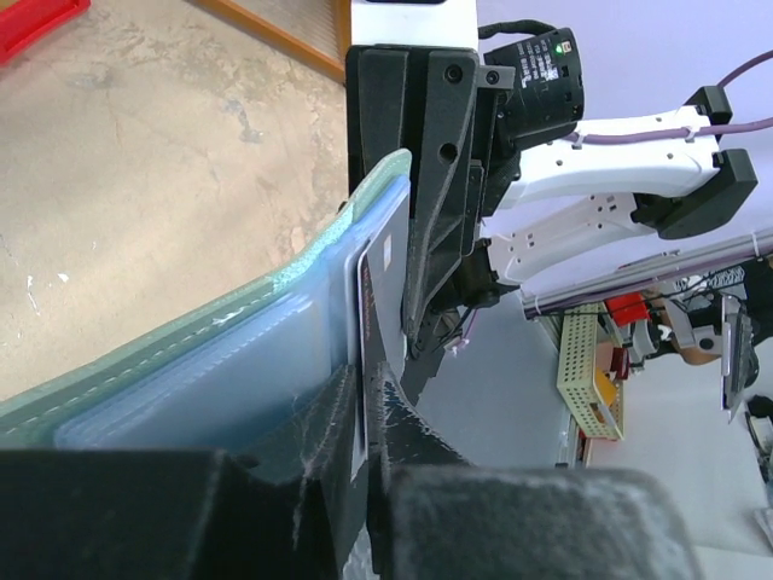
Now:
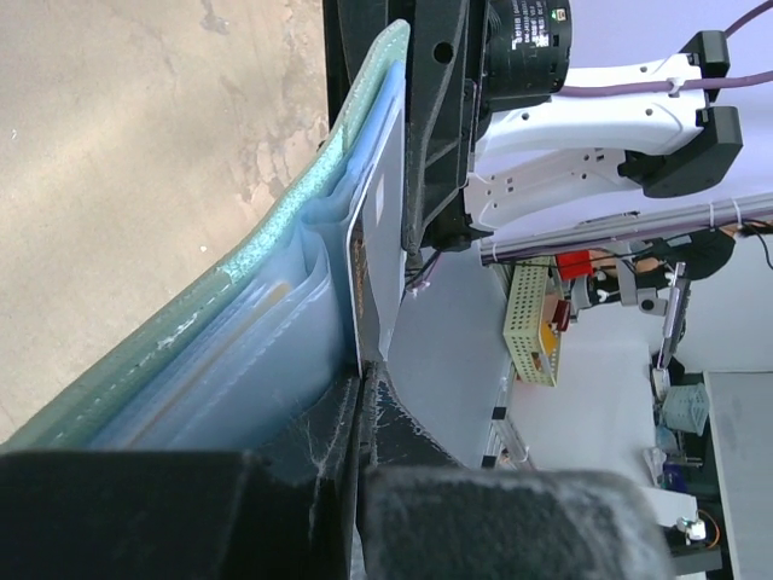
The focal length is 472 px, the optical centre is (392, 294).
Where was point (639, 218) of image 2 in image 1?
[679, 256]
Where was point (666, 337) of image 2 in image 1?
[724, 376]
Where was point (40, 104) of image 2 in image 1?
[113, 220]
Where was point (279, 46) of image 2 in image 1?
[308, 145]
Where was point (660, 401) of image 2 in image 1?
[765, 454]
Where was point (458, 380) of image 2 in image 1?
[510, 435]
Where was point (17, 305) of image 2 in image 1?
hidden
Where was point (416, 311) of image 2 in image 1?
[457, 368]
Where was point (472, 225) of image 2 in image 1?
[499, 280]
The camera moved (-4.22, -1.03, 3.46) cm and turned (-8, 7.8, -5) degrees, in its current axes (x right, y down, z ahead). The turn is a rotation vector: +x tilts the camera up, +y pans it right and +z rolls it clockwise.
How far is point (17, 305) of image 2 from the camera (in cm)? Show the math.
In image 1: hidden, so can't triangulate
Estimated depth ≈ 29.5 cm
